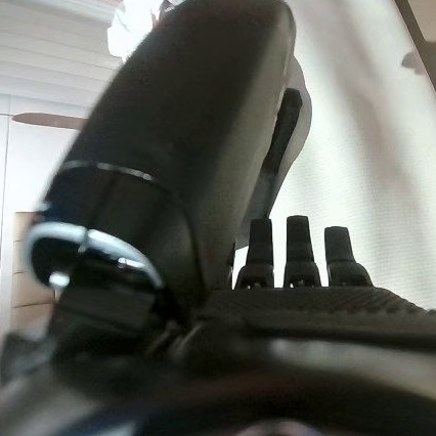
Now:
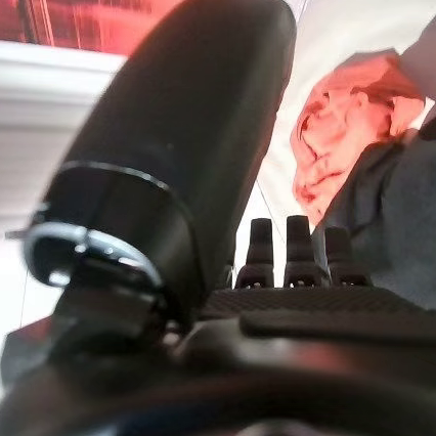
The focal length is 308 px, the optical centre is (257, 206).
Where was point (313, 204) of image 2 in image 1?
hidden
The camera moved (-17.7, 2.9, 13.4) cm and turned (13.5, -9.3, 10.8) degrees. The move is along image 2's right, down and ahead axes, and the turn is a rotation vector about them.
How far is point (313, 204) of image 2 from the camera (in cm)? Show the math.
In image 1: hidden, so can't triangulate
Depth by eye ≈ 47.7 cm
